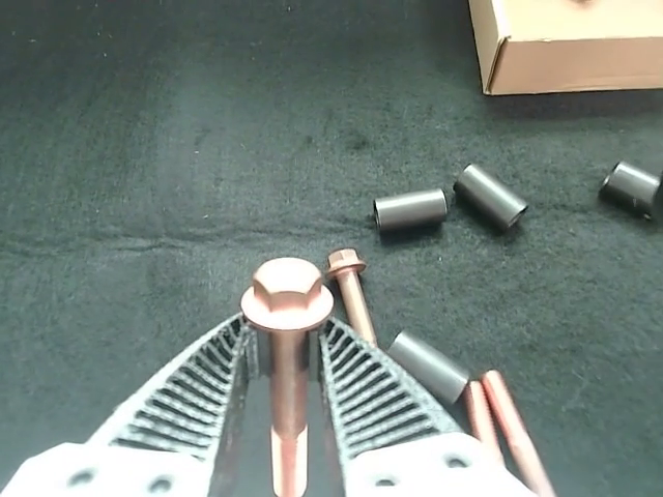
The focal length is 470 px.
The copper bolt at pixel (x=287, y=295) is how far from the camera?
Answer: 4.5 inches or so.
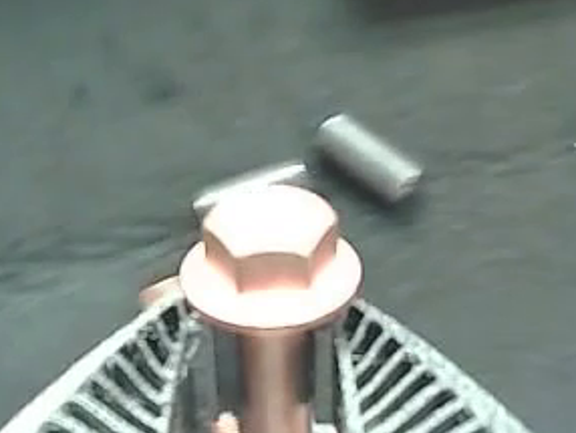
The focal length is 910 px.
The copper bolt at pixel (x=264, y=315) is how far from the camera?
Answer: 4.5 inches or so.
